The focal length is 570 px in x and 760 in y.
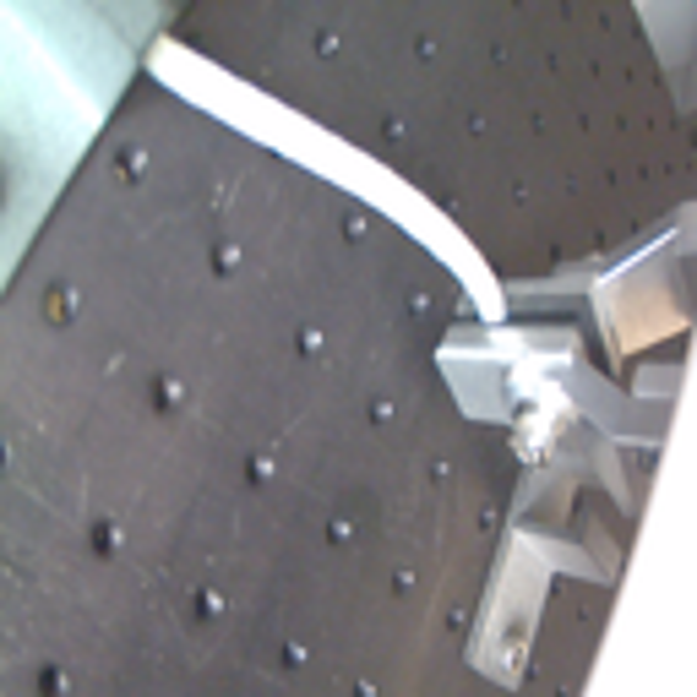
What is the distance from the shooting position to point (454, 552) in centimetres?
15.7

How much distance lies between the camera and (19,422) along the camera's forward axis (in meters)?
0.092

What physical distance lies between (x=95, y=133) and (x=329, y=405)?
0.068 metres

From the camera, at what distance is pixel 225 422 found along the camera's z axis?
117 mm

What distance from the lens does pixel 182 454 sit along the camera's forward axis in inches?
4.36

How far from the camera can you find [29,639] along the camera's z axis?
91mm

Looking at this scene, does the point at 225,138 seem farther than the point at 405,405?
No

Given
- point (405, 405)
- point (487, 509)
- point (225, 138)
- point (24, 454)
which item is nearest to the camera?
point (24, 454)

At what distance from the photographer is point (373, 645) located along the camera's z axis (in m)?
0.139

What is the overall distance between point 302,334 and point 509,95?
99mm

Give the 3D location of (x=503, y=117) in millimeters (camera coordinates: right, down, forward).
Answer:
(51, -55, 173)

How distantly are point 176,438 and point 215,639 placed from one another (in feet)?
0.111

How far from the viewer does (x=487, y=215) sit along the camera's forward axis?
167 millimetres

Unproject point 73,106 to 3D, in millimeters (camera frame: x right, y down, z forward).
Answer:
(-50, -33, 94)

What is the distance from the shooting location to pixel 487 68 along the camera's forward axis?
0.169m

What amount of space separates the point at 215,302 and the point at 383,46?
70mm

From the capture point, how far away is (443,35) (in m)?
0.157

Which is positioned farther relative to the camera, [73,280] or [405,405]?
[405,405]

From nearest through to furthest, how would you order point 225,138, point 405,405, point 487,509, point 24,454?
point 24,454, point 225,138, point 405,405, point 487,509

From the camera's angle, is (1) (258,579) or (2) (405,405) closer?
(1) (258,579)

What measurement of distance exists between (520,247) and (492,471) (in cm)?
5.4

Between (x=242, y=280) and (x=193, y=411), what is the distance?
0.023 m

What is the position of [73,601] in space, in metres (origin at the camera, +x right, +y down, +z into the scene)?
(-0.051, 0.036, 0.096)
